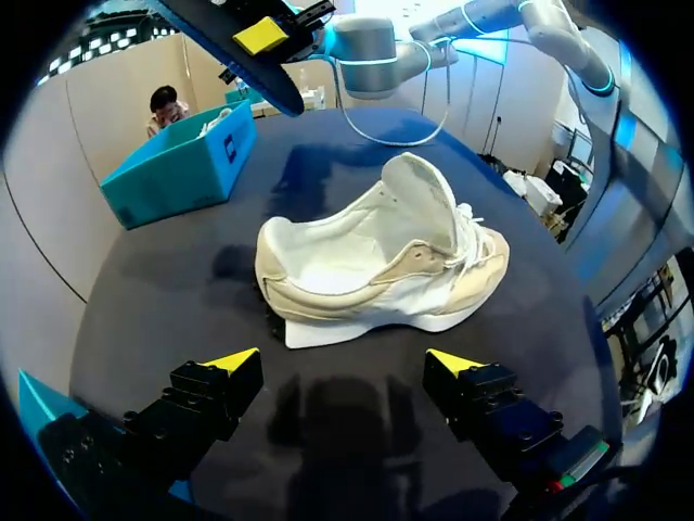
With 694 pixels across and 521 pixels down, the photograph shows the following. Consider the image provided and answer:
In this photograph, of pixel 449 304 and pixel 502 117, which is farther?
pixel 502 117

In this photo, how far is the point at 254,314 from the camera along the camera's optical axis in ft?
0.797

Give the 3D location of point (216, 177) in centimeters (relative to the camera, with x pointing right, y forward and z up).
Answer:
(-22.6, 33.7, 15.6)

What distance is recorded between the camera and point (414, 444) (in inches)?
6.14

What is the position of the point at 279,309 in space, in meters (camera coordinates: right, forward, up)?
(-0.054, 0.182, -0.036)

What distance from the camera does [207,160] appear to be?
30.5cm

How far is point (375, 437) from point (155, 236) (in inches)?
19.01

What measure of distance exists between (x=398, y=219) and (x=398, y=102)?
83.87 inches

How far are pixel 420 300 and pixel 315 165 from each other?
14.96 inches

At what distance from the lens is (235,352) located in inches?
8.38

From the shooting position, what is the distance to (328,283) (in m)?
0.179

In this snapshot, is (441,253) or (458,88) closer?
(441,253)

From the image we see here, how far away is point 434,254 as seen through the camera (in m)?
0.156

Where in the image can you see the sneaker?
[380, 266]

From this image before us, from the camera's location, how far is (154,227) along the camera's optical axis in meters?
0.351

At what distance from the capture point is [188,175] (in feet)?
1.029

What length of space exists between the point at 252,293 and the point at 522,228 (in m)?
0.469

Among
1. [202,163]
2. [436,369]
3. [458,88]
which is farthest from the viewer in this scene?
[458,88]
